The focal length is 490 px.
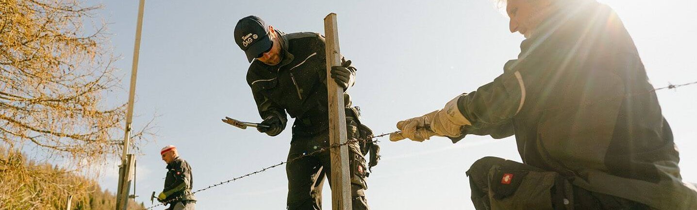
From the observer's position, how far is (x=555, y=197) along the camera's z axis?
56.6 inches

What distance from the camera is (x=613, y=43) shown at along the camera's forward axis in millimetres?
1505

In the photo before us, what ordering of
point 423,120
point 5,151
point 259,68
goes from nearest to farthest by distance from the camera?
point 423,120 < point 259,68 < point 5,151

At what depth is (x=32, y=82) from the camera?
22.7ft

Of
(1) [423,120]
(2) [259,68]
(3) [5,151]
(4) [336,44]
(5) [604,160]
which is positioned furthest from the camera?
(3) [5,151]

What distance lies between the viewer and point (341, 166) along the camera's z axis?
297 centimetres

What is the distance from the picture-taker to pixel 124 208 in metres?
5.04

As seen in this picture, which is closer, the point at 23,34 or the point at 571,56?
the point at 571,56

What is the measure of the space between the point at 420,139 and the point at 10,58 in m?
6.62

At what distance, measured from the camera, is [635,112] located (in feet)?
4.66

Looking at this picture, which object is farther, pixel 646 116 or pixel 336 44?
pixel 336 44

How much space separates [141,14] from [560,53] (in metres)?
4.79

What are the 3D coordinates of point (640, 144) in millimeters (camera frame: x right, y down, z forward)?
(829, 113, 1394)

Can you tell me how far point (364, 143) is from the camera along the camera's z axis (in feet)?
12.0

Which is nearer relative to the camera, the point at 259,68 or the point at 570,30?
the point at 570,30

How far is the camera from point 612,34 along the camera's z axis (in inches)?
59.9

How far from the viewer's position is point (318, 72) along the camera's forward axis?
149 inches

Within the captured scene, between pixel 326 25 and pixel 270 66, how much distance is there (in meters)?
0.78

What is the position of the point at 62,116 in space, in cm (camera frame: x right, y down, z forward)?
(-412, 17, 708)

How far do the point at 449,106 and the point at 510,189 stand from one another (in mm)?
506

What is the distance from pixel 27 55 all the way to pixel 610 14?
24.6ft

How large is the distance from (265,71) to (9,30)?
15.3 ft

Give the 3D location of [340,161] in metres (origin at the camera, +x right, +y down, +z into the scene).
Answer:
(-0.05, 0.34, 2.97)
